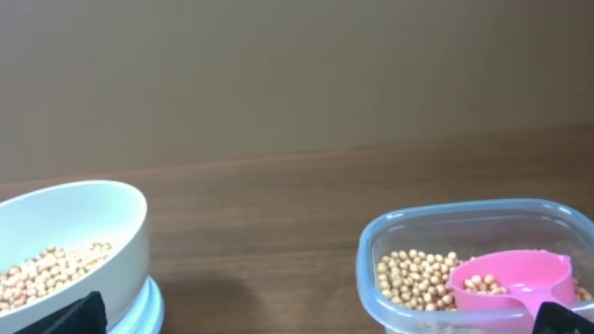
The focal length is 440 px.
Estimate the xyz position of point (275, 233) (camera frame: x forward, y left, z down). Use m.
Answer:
(0.465, 0.021, 0.070)

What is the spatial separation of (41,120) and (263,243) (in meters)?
0.413

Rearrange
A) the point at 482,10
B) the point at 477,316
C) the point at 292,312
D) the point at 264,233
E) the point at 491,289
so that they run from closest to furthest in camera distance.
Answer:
the point at 477,316 → the point at 491,289 → the point at 292,312 → the point at 264,233 → the point at 482,10

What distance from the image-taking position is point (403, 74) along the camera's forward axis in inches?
22.61

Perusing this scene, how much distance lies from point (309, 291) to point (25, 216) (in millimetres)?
250

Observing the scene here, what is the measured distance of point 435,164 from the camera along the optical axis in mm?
551

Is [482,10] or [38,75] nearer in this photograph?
[482,10]

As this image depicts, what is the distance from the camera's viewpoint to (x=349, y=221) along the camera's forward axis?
0.466 meters

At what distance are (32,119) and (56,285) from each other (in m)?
0.404

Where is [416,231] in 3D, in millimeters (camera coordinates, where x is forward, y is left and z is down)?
(333, -91, 49)

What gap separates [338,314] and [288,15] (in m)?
0.370

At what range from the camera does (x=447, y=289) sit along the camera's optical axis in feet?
1.016

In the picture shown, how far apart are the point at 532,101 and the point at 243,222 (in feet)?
1.357

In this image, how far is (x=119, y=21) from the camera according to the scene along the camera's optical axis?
1.885ft

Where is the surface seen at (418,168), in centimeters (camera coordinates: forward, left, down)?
(54.6, -15.3, 0.2)

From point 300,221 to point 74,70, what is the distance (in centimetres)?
38.2

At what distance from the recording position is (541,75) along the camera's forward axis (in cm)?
56.0

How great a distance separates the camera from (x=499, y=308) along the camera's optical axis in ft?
0.808

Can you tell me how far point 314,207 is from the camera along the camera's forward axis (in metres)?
0.499

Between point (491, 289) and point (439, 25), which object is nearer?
point (491, 289)

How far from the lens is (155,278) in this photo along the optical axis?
1.403 ft

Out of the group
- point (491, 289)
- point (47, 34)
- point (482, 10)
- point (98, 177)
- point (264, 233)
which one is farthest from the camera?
point (98, 177)

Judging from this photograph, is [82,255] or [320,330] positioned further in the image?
[82,255]
